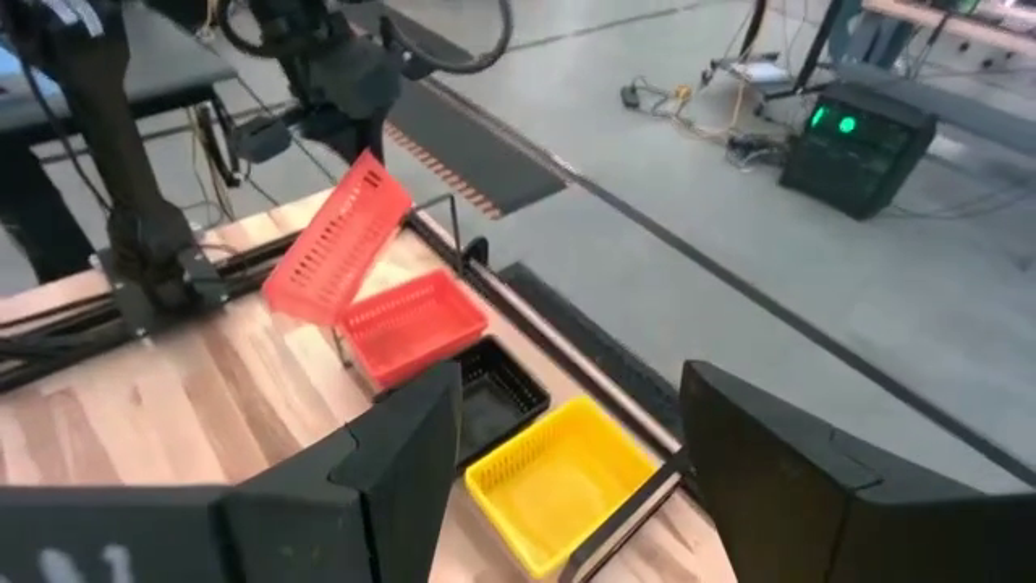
Length of the orange basket at (311, 289) (longest side)? [inches] No need to be exact. Say it as you would aloud. six inches
Determine whether the orange basket at (311, 289) is narrower than 1 inch. no
